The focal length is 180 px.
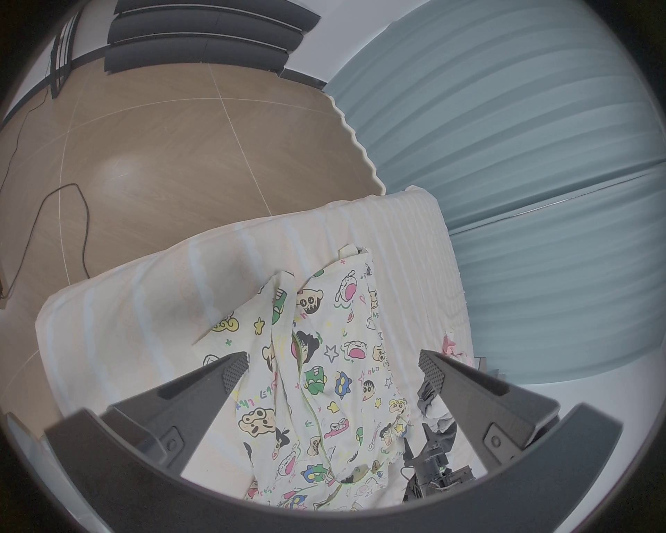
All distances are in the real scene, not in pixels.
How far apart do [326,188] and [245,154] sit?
0.480m

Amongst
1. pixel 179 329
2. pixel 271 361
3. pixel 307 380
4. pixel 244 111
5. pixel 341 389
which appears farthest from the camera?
pixel 244 111

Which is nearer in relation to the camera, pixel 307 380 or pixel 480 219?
pixel 307 380

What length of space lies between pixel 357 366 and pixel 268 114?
4.120 ft

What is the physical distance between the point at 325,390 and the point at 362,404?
117mm

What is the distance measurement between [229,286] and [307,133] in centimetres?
117.7

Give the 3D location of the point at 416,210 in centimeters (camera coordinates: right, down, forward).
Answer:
(34.6, -23.1, 68.4)

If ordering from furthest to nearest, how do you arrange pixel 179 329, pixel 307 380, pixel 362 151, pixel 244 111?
pixel 362 151 → pixel 244 111 → pixel 307 380 → pixel 179 329

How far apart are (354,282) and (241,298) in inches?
7.16

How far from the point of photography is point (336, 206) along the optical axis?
406 mm

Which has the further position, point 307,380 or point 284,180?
point 284,180

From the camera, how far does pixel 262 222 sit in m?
0.281

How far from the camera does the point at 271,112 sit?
32.74 inches

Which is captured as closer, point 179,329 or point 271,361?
point 179,329

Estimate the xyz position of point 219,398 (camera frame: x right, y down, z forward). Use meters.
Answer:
(-0.051, 0.059, 0.061)

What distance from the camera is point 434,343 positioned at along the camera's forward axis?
22.03 inches

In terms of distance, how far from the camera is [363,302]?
1.139 feet

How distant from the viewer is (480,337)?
1.279 metres

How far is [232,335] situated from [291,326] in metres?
0.077

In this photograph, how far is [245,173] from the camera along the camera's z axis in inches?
27.00

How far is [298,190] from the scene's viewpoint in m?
0.866

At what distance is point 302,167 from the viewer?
35.96 inches

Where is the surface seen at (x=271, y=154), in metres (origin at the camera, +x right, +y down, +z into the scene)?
(-0.306, -0.561, 0.792)
